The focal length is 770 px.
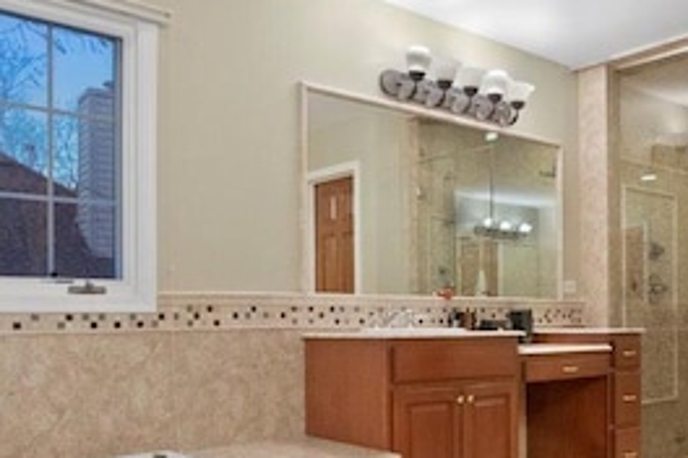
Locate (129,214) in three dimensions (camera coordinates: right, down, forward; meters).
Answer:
(-0.75, -0.04, 2.81)

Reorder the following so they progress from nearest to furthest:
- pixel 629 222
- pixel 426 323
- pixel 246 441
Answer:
pixel 246 441, pixel 426 323, pixel 629 222

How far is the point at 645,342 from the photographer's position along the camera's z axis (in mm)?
4103

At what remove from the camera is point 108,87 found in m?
2.88

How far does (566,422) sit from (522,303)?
0.65m

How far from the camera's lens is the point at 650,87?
4326 millimetres

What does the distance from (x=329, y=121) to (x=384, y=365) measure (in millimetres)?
1114

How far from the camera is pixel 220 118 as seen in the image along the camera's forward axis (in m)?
3.01

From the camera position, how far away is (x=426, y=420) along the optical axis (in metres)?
2.78

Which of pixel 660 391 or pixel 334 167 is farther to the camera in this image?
pixel 660 391

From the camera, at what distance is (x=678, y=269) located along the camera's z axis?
426 cm

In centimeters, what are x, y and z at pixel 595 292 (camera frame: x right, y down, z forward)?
(139, 36, 417)

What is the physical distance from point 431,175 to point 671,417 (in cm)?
193

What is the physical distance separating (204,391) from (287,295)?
512 mm

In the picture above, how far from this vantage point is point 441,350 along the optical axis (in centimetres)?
287

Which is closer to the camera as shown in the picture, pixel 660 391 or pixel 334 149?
pixel 334 149

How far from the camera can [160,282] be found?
2.79 metres

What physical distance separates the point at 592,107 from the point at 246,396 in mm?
2618

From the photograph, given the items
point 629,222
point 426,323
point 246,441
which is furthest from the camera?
point 629,222

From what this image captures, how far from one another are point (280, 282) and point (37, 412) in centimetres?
101

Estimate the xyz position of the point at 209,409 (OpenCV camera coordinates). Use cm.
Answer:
(-48, 67, 279)

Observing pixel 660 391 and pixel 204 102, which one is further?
pixel 660 391

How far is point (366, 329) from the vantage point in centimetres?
328
